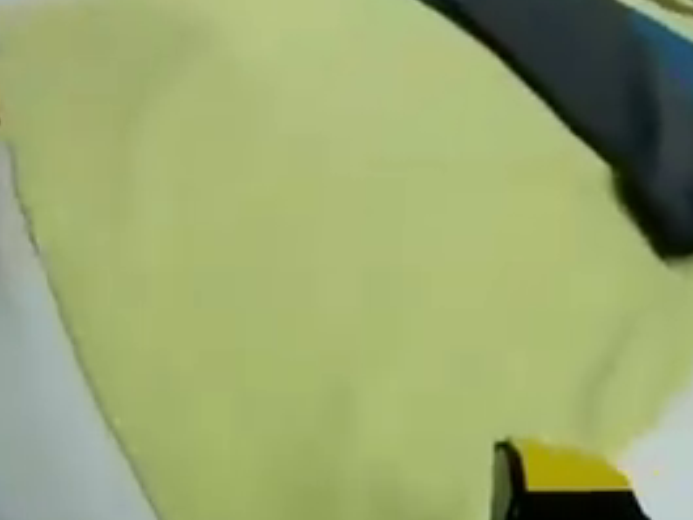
Comparing point (579, 322) and point (652, 6), the more distant object is point (652, 6).
The distance separating point (252, 137) and point (579, 322) is roughly 5.9 in.
Looking at point (521, 226) and point (273, 432), the camera sits closer to point (273, 432).
In this image, the depth of point (592, 90) is roughly 9.7 in.
